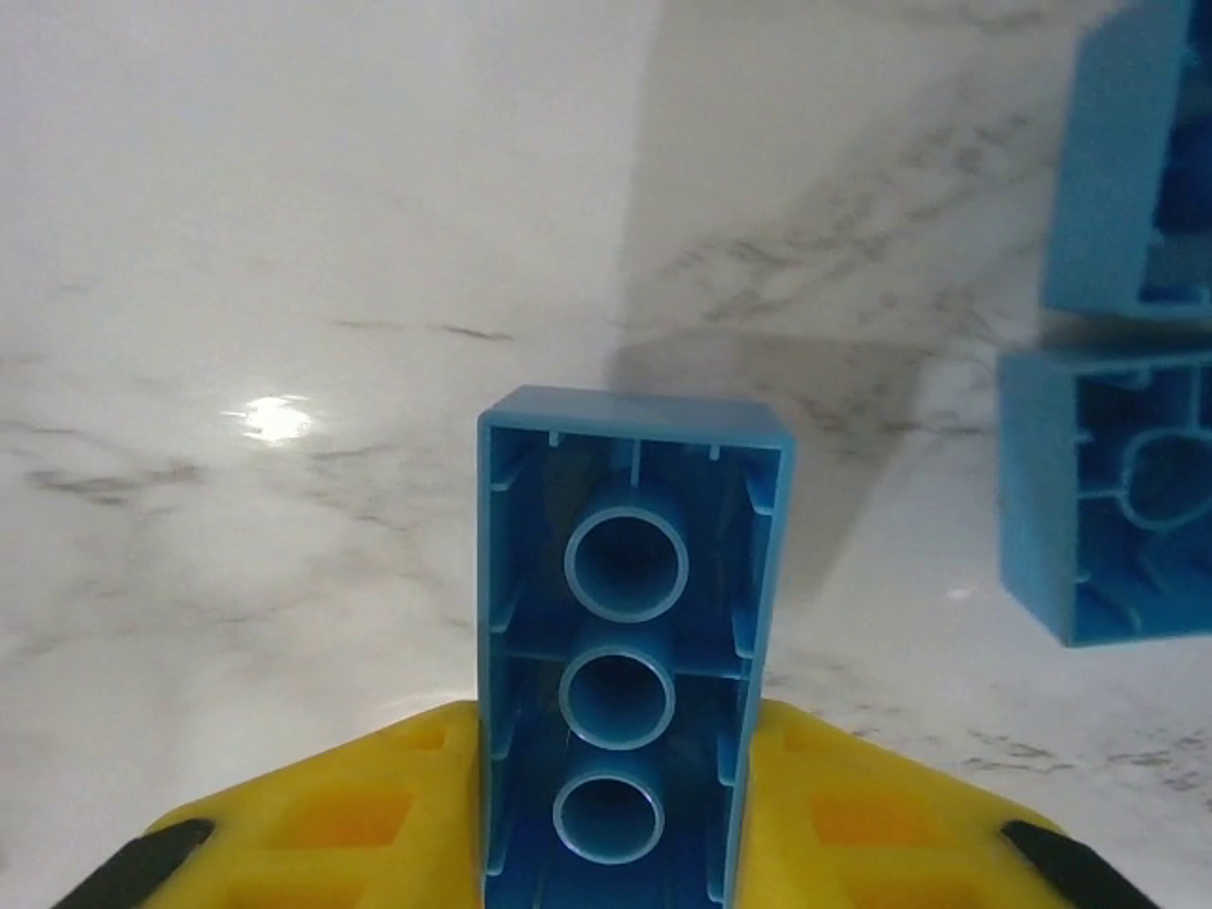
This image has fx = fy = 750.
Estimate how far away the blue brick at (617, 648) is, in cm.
7.9
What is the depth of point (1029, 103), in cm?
9.1
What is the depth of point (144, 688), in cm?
12.6
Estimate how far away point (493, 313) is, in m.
0.10
